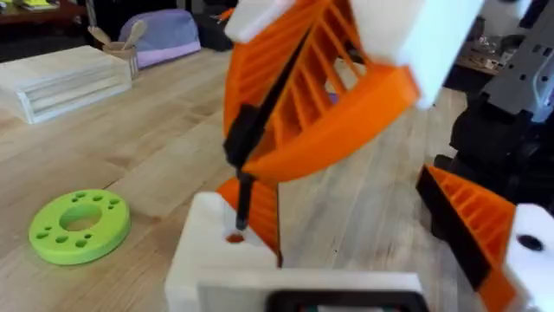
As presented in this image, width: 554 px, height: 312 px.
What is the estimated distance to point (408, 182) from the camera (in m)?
0.47

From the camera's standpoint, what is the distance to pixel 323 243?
360 mm

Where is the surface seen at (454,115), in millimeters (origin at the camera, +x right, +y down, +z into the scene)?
(393, -95, 688)

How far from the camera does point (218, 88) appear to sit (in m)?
0.66

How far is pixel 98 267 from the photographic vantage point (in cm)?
30.3

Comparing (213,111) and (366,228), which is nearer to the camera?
(366,228)

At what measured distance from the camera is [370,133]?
0.376 ft

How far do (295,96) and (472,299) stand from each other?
32.1cm

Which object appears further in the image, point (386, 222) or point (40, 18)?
point (40, 18)

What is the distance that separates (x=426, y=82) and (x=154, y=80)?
0.64m

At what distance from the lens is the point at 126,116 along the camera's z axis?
0.53m

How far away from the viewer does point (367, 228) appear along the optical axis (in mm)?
387

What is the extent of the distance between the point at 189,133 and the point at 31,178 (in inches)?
8.31

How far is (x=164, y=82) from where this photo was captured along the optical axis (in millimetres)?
646

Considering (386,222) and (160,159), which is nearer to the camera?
(386,222)

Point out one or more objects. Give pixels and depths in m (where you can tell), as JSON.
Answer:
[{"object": "white holder", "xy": [201, 265], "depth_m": 0.107}, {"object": "screw", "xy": [244, 195]}]

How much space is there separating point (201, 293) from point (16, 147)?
0.47 m

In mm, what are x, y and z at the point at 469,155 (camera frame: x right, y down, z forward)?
(222, -4, 360)
